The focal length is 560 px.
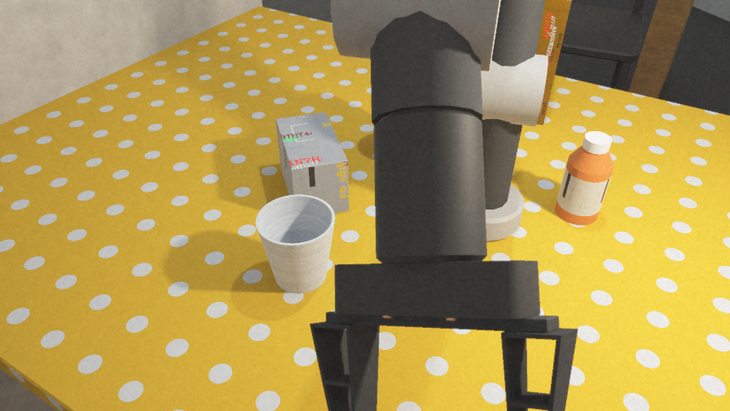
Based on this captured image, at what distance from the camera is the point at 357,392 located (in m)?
0.291

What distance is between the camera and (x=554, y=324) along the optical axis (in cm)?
25.0

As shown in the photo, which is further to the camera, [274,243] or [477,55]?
[274,243]

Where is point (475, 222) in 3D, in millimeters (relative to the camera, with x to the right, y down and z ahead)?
(52, 8, 266)

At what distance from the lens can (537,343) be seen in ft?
1.847

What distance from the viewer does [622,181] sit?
2.552ft

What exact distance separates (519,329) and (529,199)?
1.722 ft

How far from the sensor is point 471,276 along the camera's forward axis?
0.250 m

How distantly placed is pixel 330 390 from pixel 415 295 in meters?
0.078

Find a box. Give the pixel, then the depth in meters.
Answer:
(314, 159), 0.679 meters

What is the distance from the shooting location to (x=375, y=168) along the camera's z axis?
11.17 inches

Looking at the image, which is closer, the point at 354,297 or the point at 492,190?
the point at 354,297

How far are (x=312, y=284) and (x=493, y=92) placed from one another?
0.276 meters

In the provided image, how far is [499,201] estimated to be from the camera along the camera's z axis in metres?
0.669

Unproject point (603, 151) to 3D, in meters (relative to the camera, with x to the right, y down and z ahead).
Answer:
(0.274, -0.062, 0.650)

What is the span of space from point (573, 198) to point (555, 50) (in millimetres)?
255

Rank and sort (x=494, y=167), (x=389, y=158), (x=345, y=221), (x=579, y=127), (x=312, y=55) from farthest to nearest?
(x=312, y=55), (x=579, y=127), (x=345, y=221), (x=494, y=167), (x=389, y=158)

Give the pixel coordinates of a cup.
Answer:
(296, 227)

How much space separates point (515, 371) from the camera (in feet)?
0.827

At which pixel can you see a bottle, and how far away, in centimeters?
(586, 180), 66.5 centimeters
